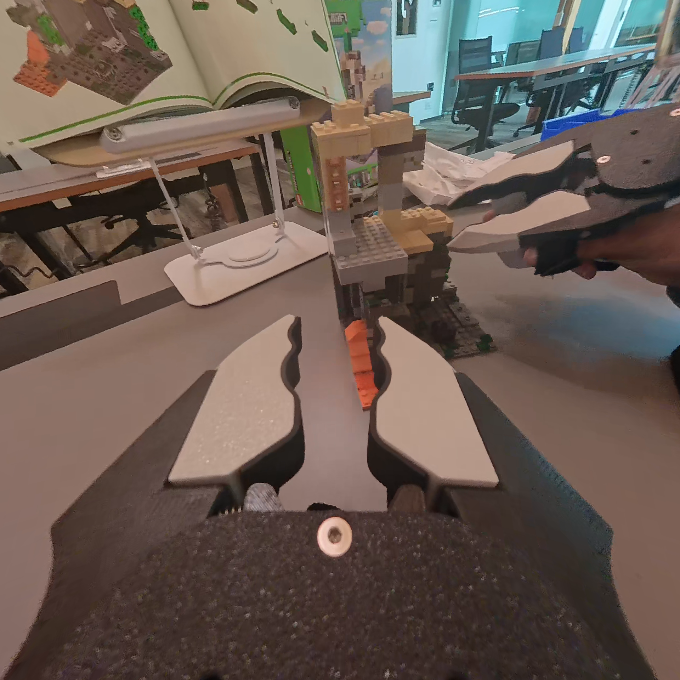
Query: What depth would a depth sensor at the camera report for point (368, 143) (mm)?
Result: ~170 mm
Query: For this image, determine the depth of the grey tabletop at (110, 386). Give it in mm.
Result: ~266 mm
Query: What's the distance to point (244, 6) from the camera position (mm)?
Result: ~277 mm
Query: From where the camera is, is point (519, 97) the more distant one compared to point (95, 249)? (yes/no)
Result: yes
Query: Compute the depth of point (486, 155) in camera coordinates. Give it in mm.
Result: ~785 mm
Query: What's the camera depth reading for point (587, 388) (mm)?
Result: ~217 mm
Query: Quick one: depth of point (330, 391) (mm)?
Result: ~238 mm
